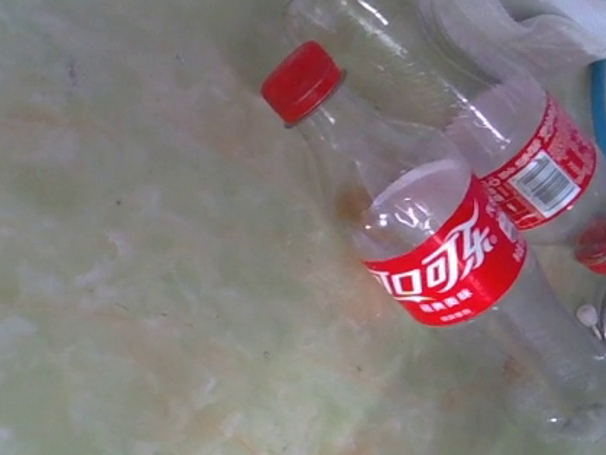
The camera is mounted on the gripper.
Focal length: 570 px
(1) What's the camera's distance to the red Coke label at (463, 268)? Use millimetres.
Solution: 232 mm.
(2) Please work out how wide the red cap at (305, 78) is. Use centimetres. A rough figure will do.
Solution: 3 cm.
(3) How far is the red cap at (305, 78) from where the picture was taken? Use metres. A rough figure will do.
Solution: 0.21 m.
